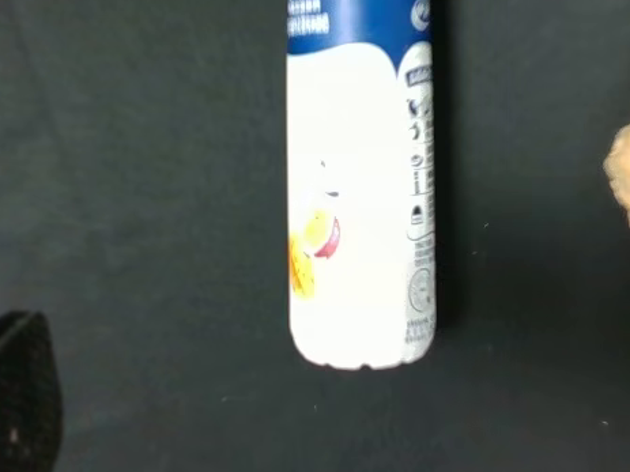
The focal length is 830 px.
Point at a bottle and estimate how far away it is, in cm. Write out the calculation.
Location: (362, 299)
Edge pixels: (287, 98), (431, 96)
Span in pixels = √((431 − 287)² + (98 − 96)²) = 144 px
Actual span ≈ 4.8 cm
Depth = focal length × actual span / span in pixels = 830 × 4.8 / 144 = 27.7 cm
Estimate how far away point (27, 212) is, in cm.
30.9
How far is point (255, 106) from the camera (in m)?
0.309
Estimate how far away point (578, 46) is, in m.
0.313
